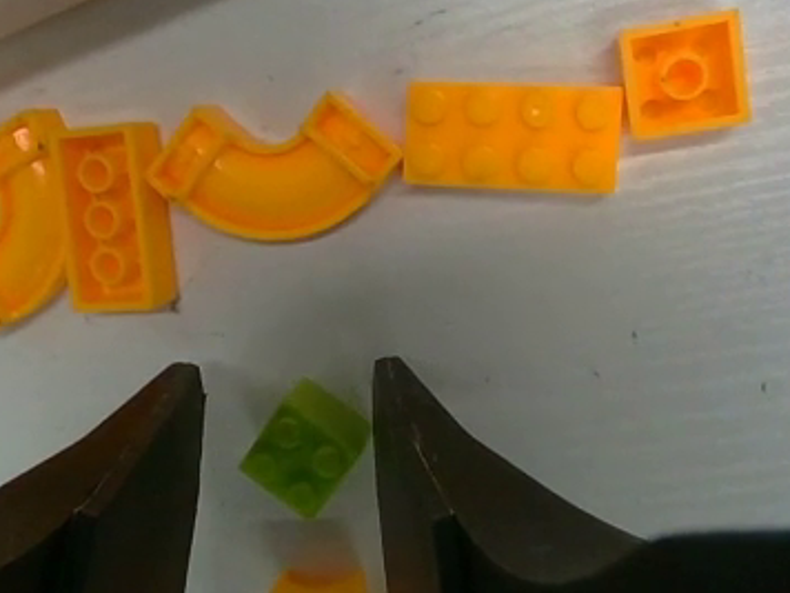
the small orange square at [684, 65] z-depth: 12 cm
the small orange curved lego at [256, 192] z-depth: 15 cm
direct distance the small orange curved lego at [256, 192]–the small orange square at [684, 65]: 7 cm
